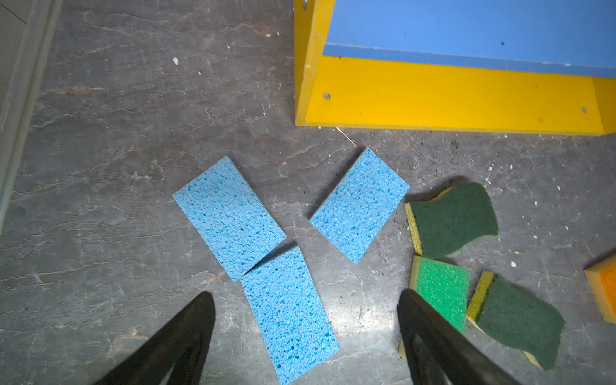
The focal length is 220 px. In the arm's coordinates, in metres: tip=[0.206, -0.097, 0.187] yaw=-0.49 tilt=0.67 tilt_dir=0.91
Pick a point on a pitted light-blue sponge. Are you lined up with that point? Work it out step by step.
Pitted light-blue sponge: at (238, 229)
Going straight down, the gripper lands at: (289, 257)
Gap right in the picture: about -0.059 m
Gap up in the picture: about 0.031 m
Picture right, in the arm's axes = (cos(yaw), sin(yaw)) = (cos(-0.49), sin(-0.49)) = (0.882, -0.471)
Picture up, in the arm's axes = (-sin(yaw), cos(yaw)) = (0.471, 0.882)
Move = gap right * picture right + gap up * picture up = -0.059 * (0.882, -0.471) + 0.031 * (0.471, 0.882) = (-0.037, 0.055) m
Target = tip + move = (0.206, -0.097) + (-0.037, 0.055) = (0.169, -0.042) m
Length of the move = sqrt((-0.037)^2 + 0.055^2) = 0.066 m
Lined up (within 0.02 m)? 0.066 >= 0.02, so no
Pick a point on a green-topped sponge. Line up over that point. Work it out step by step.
Green-topped sponge: at (450, 219)
Going straight down, the gripper lands at: (289, 257)
Gap right in the picture: about 0.206 m
Gap up in the picture: about 0.042 m
Picture right, in the arm's axes = (cos(yaw), sin(yaw)) = (cos(-0.49), sin(-0.49)) = (0.882, -0.471)
Picture up, in the arm's axes = (-sin(yaw), cos(yaw)) = (0.471, 0.882)
Move = gap right * picture right + gap up * picture up = 0.206 * (0.882, -0.471) + 0.042 * (0.471, 0.882) = (0.201, -0.060) m
Target = tip + move = (0.206, -0.097) + (0.201, -0.060) = (0.407, -0.157) m
Length of the move = sqrt(0.201^2 + (-0.060)^2) = 0.210 m
Lined up already (within 0.02 m)? 0.210 >= 0.02, so no
